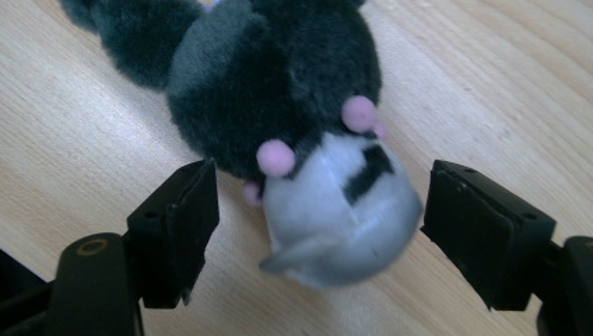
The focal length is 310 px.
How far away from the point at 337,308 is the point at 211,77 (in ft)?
0.37

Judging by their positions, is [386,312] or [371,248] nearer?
[371,248]

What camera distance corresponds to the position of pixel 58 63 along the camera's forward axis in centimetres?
12.6

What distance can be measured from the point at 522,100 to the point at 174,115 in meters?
0.14

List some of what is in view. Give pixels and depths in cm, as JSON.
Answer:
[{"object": "plush toy", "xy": [294, 119], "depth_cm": 8.6}]

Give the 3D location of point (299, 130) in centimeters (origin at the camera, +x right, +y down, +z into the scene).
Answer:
(0.1, -1.0, 8.7)

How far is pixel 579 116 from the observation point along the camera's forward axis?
0.14 meters

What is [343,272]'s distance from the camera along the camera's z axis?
8.7 cm

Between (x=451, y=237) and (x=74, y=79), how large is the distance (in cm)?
15.3

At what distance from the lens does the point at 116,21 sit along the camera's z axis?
0.09 meters

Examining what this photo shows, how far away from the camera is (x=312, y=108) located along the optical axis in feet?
0.28

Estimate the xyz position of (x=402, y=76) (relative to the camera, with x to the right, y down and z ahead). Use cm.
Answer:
(4.6, -3.9, 13.1)

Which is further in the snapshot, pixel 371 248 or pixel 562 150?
pixel 562 150

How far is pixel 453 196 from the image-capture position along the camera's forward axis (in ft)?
0.28

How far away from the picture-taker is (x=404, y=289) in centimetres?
13.9

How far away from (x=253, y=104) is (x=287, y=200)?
1.15 inches

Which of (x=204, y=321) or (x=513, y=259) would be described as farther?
(x=204, y=321)

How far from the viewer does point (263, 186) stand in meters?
0.09
